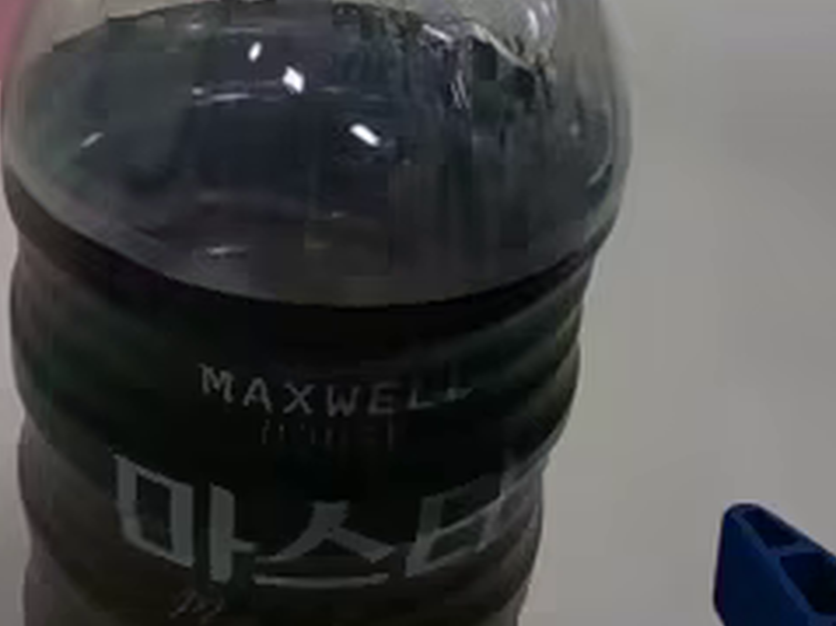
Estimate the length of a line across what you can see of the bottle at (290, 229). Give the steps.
Real span ~ 6.3 cm
Endpoints: (15, 229), (610, 229)
Span in the image = 610 - 15 = 595 px
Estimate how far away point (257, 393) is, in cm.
13.5
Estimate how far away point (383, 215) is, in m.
0.127
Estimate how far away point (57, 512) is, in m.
0.161
